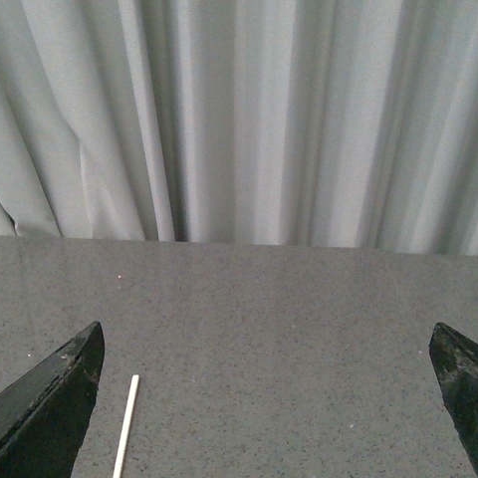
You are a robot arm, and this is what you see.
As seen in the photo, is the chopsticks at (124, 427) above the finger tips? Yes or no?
no
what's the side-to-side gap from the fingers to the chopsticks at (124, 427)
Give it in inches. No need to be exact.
4 left
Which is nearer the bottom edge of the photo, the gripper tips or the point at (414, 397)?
the point at (414, 397)
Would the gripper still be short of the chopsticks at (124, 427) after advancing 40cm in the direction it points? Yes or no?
no
